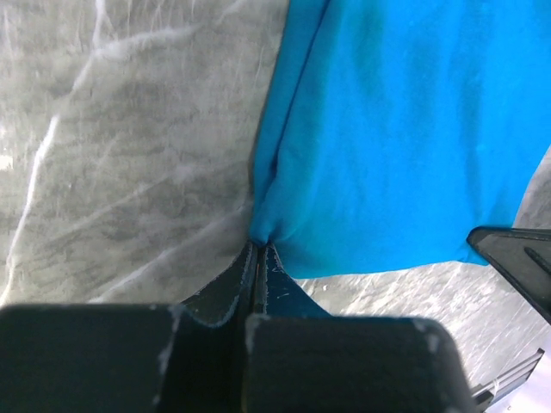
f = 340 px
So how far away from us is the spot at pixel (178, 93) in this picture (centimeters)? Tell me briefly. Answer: About 10.9 centimeters from the camera.
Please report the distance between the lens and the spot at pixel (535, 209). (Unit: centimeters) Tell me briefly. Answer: Somewhere near 30.6 centimeters.
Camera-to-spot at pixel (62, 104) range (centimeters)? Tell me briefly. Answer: It's about 9.5 centimeters away.
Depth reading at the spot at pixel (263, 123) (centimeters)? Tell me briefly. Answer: Depth: 12.8 centimeters.
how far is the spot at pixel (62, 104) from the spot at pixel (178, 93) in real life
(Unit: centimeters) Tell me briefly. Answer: My estimate is 3.3 centimeters.
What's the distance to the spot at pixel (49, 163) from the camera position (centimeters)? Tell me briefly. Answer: Looks like 9.9 centimeters.
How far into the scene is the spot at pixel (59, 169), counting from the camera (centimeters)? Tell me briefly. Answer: I'd say 10.1 centimeters.
